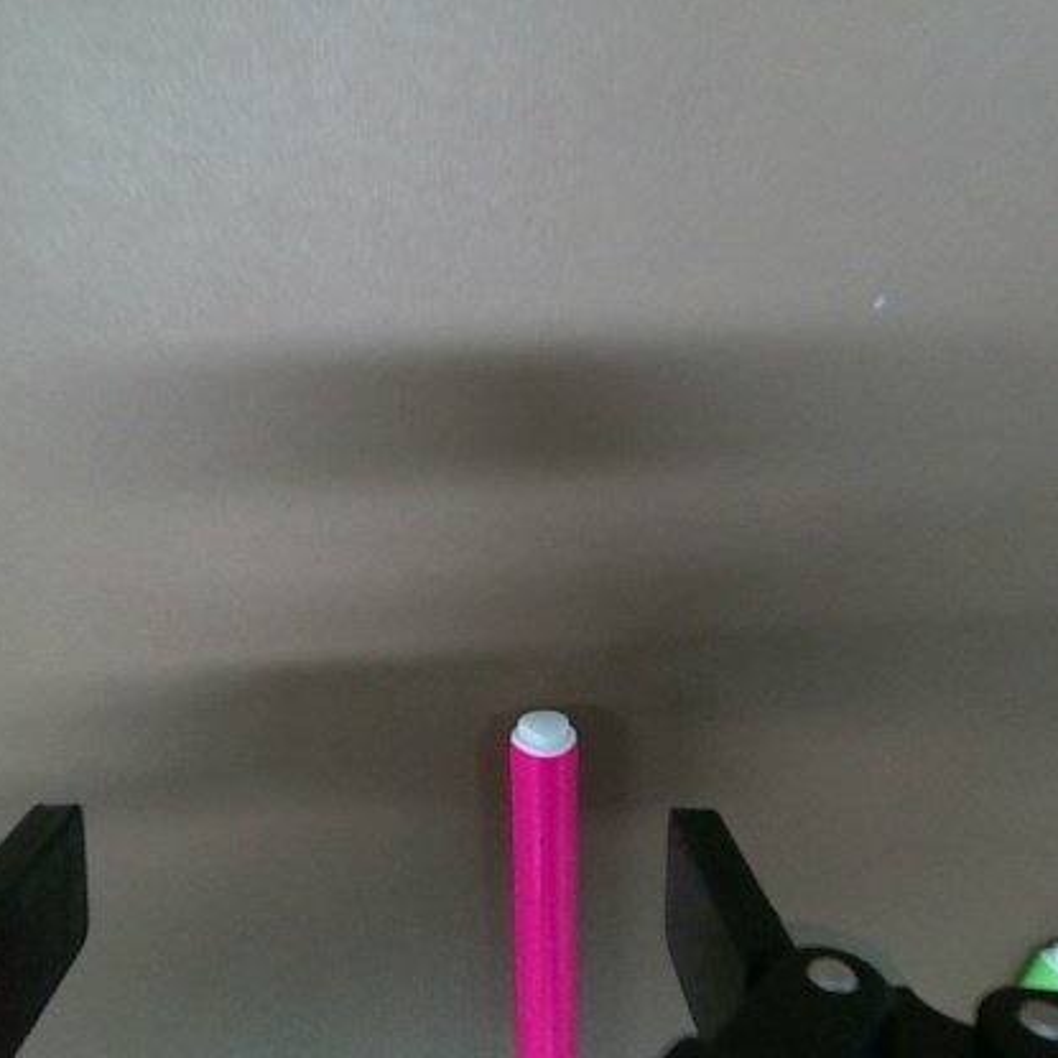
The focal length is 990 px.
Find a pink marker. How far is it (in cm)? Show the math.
Pixel: (544, 738)
Edge pixels: (513, 884), (577, 884)
Apparent size = 577 - 513 = 64 px
Physical size ≈ 1.6 cm
Distance = focal length * physical size / apparent size = 990 * 1.6 / 64 = 24.8 cm
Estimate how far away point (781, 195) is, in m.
0.215
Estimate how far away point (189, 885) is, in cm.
24.7
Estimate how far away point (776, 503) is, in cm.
23.0
